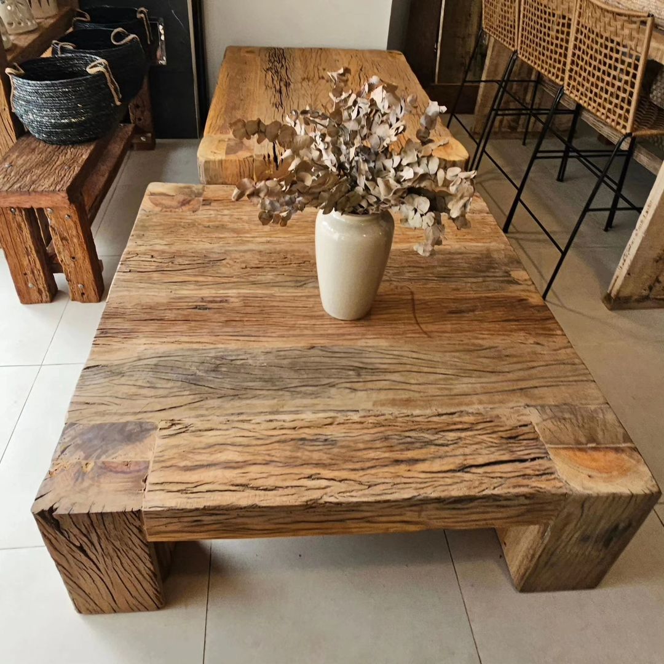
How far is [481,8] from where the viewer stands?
3336 millimetres

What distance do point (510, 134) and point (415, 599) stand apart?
285 centimetres

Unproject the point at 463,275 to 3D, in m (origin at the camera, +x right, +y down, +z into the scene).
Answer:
(0.32, -0.14, 1.44)

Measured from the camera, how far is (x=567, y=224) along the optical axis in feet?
8.52

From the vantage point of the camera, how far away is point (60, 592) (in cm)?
123

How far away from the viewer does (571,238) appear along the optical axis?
2039 mm

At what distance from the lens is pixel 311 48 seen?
2771 millimetres

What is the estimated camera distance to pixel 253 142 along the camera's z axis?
6.12 feet

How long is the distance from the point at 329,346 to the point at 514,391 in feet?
1.25

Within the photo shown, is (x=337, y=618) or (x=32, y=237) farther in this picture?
(x=32, y=237)

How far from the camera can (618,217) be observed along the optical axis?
8.69ft

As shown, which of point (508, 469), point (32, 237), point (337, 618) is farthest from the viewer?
point (32, 237)

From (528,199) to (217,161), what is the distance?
1621 millimetres

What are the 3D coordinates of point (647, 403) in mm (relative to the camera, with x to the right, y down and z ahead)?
(962, 218, 1775)

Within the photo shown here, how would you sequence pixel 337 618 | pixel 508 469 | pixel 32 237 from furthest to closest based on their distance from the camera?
1. pixel 32 237
2. pixel 337 618
3. pixel 508 469

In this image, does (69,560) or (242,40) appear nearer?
(69,560)

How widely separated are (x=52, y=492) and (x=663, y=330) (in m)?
1.99

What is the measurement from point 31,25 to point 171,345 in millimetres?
1918

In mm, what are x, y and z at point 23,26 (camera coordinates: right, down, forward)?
(-1229, -1217, 2322)

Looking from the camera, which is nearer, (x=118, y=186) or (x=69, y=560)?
(x=69, y=560)

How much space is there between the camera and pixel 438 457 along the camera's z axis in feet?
3.33

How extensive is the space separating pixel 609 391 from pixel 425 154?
116 cm

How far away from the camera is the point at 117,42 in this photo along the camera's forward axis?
2338 mm
